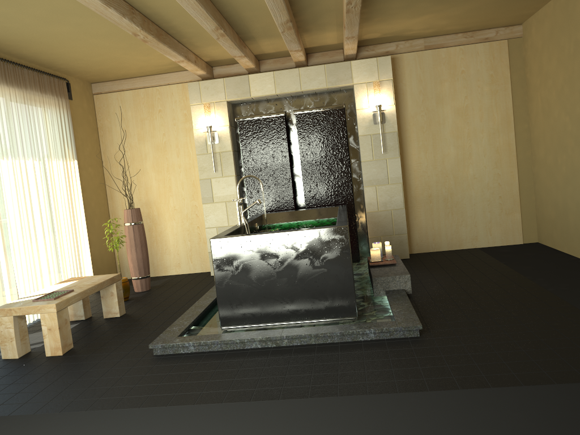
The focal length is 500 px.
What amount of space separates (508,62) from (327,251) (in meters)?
3.92

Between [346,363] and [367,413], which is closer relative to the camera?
[367,413]

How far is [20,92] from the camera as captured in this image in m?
5.09

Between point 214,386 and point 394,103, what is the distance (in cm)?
415

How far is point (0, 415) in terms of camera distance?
9.34ft

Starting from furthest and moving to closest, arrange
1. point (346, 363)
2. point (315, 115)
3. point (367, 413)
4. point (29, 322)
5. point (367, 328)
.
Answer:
point (315, 115)
point (29, 322)
point (367, 328)
point (346, 363)
point (367, 413)

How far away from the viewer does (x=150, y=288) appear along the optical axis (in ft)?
19.6

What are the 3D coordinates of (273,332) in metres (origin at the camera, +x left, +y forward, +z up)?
(0.12, 3.56, -0.87)

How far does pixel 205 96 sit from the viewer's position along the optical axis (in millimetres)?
6187

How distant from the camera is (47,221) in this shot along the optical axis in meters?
5.32

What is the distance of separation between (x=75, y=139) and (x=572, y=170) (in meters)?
5.60

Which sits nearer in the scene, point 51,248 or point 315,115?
point 51,248

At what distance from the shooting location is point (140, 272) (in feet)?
19.2

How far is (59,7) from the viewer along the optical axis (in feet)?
12.8

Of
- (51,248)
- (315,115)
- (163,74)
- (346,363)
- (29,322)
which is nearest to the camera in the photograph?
(346,363)

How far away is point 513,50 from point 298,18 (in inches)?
114

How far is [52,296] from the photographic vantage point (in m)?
4.07

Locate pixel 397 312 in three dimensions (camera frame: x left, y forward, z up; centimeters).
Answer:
(-79, 370, -76)

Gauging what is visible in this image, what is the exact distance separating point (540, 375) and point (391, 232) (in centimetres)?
353

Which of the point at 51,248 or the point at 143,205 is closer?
the point at 51,248

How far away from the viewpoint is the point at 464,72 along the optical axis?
6.15 metres

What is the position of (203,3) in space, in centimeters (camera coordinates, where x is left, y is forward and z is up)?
(66, 385, 158)

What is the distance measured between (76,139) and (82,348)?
3.11m
